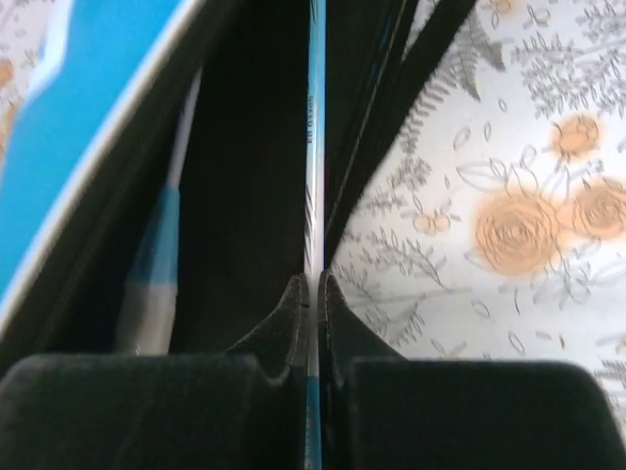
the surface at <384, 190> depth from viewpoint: 232mm
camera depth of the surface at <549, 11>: 209mm
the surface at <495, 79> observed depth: 216mm
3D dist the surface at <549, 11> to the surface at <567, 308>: 151mm
